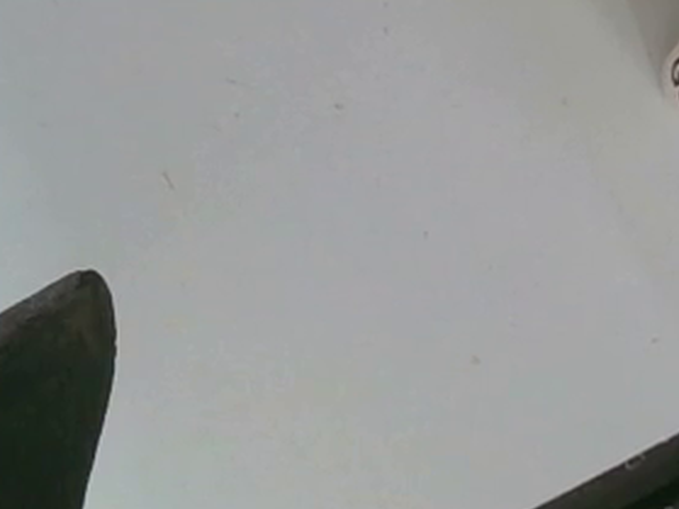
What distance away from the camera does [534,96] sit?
63.0 cm

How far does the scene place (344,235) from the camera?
1.909 ft

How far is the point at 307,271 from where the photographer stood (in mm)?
573

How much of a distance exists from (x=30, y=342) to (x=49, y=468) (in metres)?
0.02

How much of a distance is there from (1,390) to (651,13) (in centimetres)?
62.5

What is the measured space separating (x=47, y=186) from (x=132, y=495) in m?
0.16

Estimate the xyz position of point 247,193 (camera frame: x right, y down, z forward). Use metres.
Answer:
(-0.049, -0.034, 0.570)

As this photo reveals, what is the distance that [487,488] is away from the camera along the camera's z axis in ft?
1.92

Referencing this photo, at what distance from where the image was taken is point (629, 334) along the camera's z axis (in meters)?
0.62

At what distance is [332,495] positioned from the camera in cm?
55.9

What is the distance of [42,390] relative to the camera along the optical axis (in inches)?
4.92

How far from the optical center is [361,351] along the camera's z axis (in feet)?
1.89

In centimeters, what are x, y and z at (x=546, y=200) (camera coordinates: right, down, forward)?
(12.5, -3.3, 62.1)

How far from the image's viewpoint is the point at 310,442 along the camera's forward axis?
560 millimetres

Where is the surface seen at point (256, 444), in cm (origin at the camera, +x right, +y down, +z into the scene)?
(-4.1, 9.6, 55.2)
